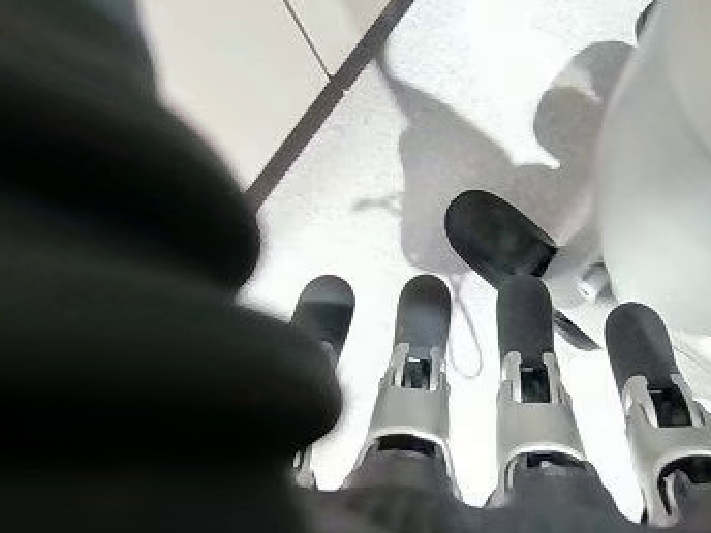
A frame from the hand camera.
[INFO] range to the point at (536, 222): 55.6cm
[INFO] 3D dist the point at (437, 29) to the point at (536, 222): 20.2cm
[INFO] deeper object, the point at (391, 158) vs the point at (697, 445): The point at (391, 158)
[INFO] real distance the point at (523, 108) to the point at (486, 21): 9.0cm
